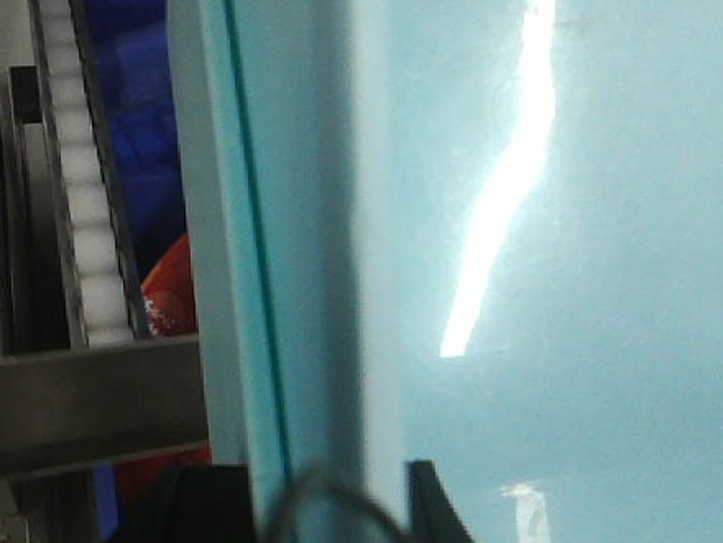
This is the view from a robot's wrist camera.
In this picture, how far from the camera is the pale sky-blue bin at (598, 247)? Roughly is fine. 0.18 m.
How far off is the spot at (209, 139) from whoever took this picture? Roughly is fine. 0.10 m.
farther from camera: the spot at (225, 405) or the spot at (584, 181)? The spot at (584, 181).
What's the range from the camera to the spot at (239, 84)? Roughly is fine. 0.10 m.
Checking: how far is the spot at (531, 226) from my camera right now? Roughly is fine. 0.17 m.
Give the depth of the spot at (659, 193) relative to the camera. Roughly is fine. 0.19 m.
